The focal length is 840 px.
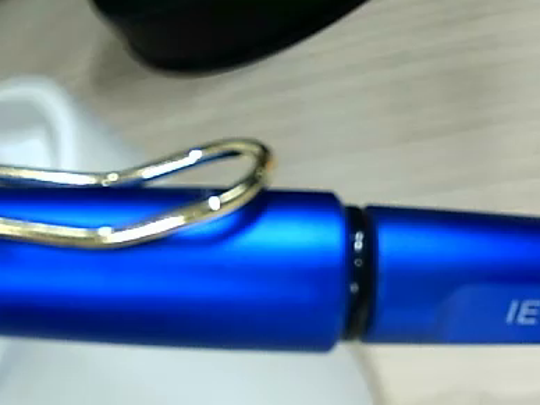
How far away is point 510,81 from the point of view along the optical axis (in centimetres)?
17.8

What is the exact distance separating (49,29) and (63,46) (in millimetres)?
29

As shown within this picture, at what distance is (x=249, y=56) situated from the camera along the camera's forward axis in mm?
244

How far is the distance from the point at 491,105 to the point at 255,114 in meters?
0.072

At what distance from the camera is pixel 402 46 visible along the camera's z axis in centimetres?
20.6

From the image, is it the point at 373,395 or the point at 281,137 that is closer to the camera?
the point at 373,395

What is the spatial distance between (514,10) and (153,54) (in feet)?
0.417

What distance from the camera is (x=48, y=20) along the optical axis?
37.6 centimetres

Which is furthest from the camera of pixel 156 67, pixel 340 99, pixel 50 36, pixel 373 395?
pixel 50 36

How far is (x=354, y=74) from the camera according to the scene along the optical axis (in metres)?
0.211

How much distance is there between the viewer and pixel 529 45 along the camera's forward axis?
18.1cm

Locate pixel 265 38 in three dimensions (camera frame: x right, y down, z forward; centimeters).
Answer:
(-0.2, -4.8, 23.7)

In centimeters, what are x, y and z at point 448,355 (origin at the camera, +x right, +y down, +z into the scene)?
(3.3, 2.9, 15.1)

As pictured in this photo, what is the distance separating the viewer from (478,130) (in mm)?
176

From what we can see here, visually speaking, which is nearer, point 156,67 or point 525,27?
point 525,27

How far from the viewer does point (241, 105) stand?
0.233 meters

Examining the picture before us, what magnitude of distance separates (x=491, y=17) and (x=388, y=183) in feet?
0.165

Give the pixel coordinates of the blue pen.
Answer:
(292, 279)
